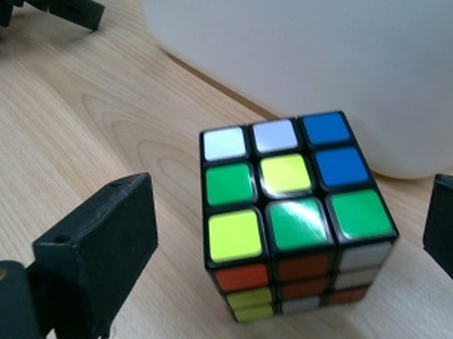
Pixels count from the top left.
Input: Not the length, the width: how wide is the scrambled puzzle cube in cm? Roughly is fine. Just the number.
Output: 5
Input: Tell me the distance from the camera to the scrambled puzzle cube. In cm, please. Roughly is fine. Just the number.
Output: 9
